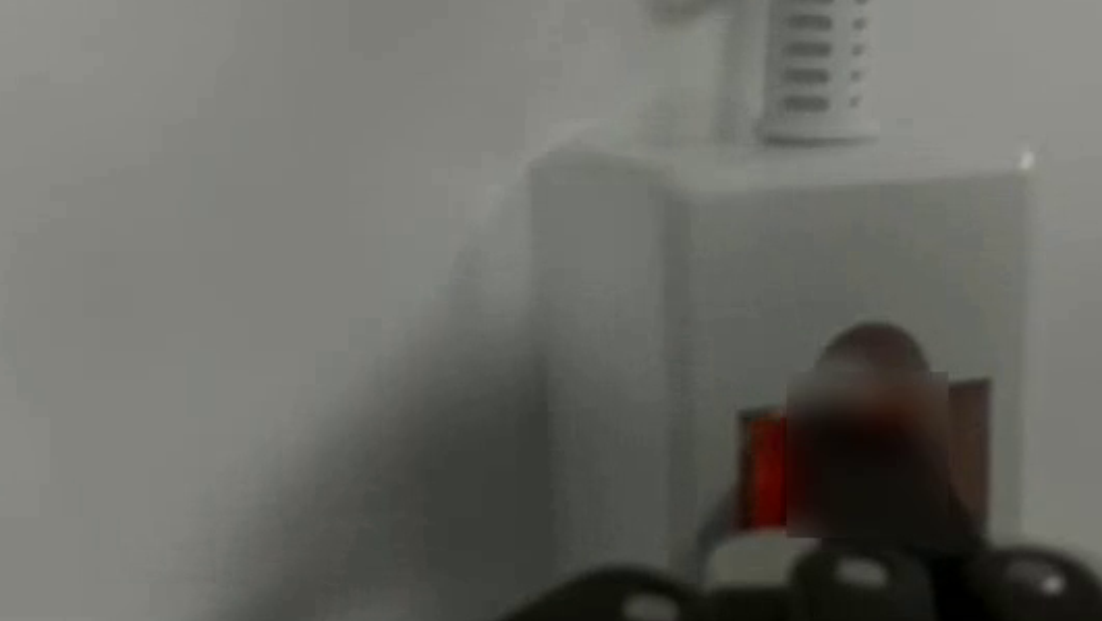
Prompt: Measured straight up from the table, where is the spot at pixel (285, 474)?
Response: 0 mm.

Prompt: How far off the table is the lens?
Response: 184 mm.

